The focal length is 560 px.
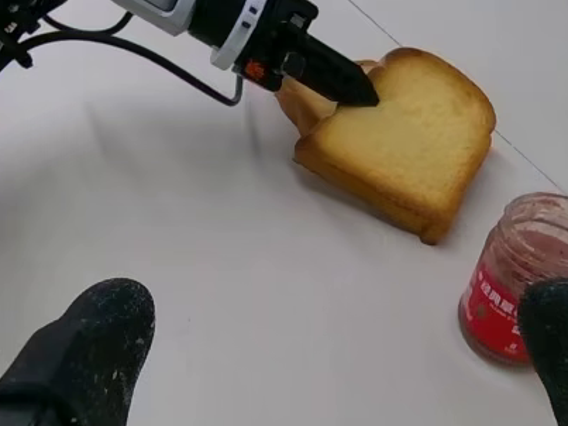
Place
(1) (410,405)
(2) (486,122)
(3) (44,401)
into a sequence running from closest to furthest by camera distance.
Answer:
(3) (44,401), (1) (410,405), (2) (486,122)

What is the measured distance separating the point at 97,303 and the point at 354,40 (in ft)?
1.69

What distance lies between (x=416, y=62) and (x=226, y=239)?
0.20 m

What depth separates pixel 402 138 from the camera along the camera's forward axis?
0.39 metres

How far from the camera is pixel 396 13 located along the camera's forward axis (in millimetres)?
610

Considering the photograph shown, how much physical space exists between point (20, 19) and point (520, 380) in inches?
13.34

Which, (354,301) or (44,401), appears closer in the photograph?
(44,401)

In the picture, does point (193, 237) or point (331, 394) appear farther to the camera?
point (193, 237)

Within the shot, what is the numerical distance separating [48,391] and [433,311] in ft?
0.92

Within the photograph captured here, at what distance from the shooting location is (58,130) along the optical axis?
0.43m

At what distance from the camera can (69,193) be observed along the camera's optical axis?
0.38m

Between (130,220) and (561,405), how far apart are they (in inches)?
12.17

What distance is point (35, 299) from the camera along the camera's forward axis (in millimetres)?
311

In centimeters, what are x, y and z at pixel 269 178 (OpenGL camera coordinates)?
(-1.0, 2.3, -39.4)

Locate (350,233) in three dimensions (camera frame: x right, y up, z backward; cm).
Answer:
(4.3, -1.4, -36.1)

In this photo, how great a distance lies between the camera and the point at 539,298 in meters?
0.10

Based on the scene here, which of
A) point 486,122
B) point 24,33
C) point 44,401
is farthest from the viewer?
point 486,122

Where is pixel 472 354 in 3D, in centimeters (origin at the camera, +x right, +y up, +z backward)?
(10.2, -7.7, -29.7)

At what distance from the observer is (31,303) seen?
0.31m

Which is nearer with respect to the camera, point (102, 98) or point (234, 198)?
point (234, 198)

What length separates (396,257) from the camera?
1.139 ft

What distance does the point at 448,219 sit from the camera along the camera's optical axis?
1.162 feet

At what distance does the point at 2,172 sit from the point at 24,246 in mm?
78
